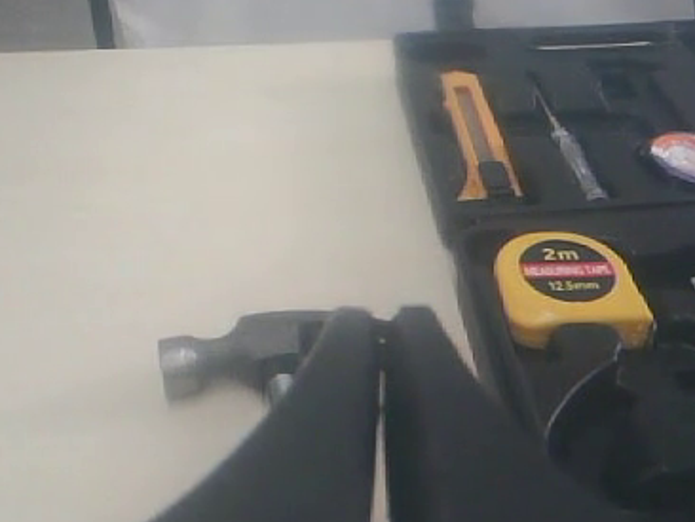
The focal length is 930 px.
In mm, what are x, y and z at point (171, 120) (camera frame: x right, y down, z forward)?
(-106, -85, 562)

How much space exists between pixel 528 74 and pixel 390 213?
5.71 inches

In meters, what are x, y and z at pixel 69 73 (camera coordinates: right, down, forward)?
(-0.180, -0.122, 0.607)

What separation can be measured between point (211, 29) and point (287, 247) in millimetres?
301

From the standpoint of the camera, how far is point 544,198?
45.7 cm

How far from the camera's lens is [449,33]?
1.982ft

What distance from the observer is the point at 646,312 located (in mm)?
379

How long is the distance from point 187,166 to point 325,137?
0.083 m

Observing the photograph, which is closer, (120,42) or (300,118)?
(300,118)

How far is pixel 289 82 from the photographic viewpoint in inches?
23.78

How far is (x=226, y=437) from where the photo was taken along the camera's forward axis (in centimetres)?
38.1

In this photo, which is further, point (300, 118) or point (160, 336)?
point (300, 118)

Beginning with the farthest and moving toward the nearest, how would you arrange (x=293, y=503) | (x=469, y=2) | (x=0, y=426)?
1. (x=469, y=2)
2. (x=0, y=426)
3. (x=293, y=503)

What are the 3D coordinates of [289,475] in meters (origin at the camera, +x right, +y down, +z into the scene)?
(-0.005, 0.017, 0.079)

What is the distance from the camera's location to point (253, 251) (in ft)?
1.538

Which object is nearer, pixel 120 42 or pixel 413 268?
pixel 413 268

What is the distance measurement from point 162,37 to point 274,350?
39.3 centimetres

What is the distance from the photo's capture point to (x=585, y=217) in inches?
17.27

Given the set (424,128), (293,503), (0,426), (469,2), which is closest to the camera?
(293,503)

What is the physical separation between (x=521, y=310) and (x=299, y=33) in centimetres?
40.0

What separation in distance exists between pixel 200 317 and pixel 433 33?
0.907ft

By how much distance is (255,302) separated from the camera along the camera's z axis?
0.441 meters

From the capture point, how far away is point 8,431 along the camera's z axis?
38.6 centimetres
